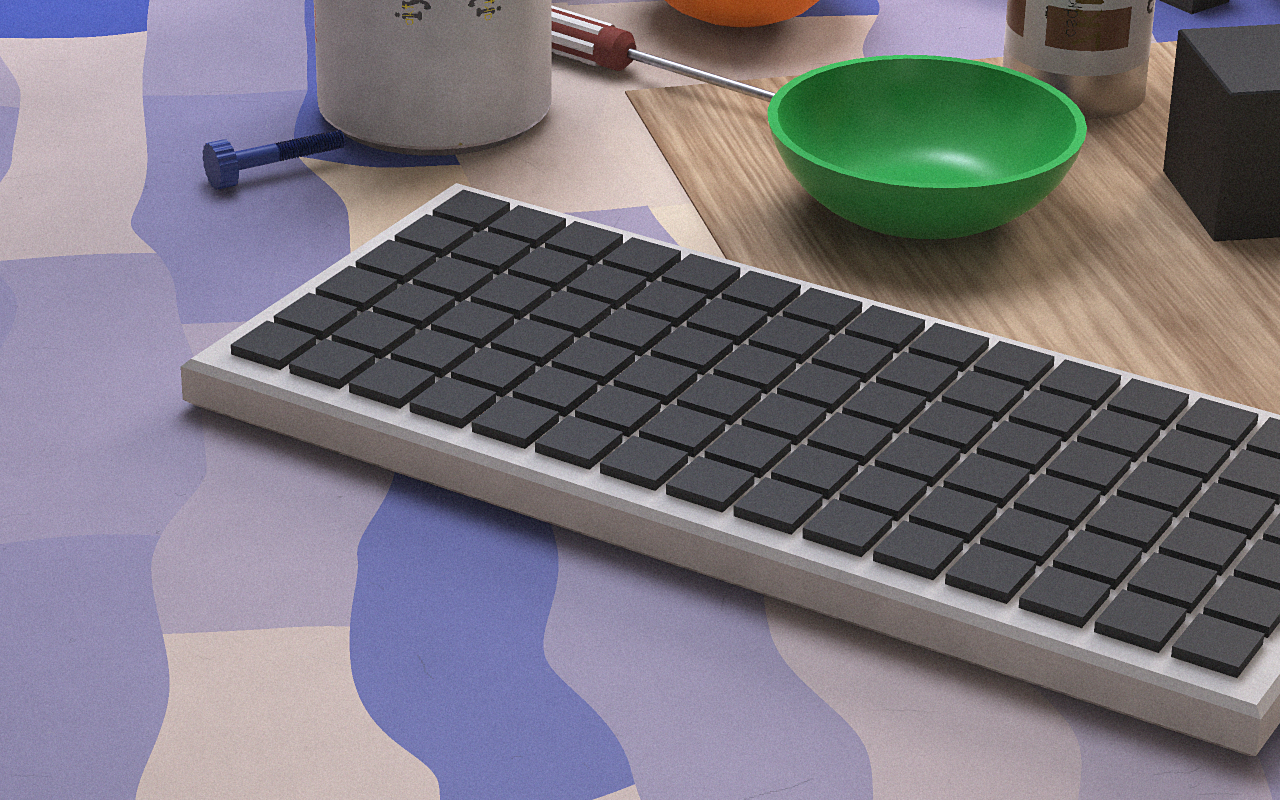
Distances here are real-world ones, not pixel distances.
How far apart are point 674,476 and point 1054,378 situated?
110 mm

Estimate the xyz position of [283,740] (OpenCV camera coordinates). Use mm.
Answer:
(-80, 77, 711)

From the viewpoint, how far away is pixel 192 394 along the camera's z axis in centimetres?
83.5

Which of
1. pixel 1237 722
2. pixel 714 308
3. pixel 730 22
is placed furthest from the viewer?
pixel 730 22

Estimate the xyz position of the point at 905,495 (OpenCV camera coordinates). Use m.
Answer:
(0.065, 0.023, 0.773)

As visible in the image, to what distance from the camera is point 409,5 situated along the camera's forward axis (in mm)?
949

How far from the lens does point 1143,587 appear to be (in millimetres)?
739

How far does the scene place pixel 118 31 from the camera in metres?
1.059

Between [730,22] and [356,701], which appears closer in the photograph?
[356,701]

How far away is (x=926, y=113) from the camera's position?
38.38 inches

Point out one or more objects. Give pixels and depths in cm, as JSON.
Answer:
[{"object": "bowl", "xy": [925, 142], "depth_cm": 97.3}]

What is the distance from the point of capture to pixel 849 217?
92.1 centimetres

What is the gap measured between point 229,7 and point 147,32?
34 millimetres

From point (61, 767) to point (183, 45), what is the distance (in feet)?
1.319

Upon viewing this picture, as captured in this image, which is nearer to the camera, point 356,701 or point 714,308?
point 356,701

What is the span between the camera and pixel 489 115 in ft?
3.191

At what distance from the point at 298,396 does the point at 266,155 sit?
0.524ft

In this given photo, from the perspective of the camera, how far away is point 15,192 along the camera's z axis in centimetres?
95.1
